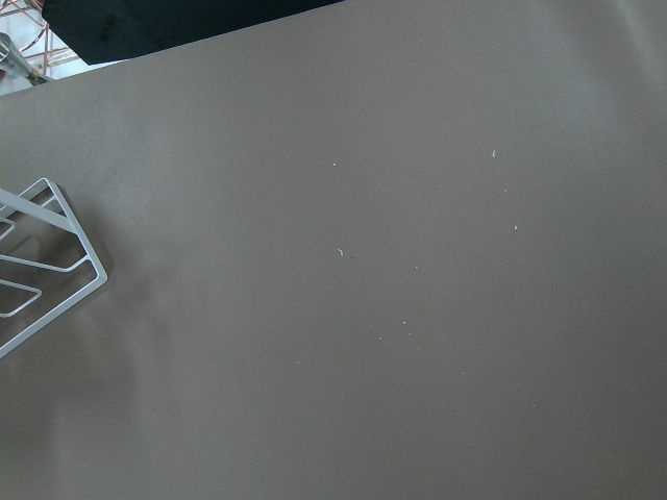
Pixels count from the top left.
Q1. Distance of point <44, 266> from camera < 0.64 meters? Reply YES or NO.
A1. YES.

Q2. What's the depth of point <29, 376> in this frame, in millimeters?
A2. 460 millimeters.

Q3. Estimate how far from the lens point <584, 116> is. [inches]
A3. 17.2 inches.

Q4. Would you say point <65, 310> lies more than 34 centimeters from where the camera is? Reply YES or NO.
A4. YES.

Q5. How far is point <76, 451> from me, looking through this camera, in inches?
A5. 17.2 inches.

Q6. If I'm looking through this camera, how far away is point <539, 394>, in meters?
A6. 0.390 meters.

